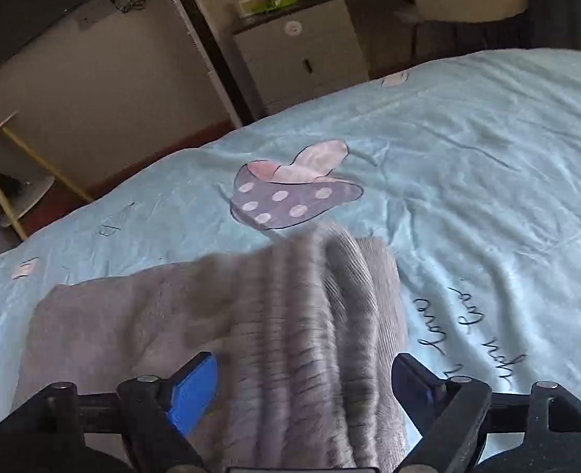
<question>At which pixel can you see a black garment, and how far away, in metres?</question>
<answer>not in the image</answer>
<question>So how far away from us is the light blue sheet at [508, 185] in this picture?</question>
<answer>around 0.28m</answer>
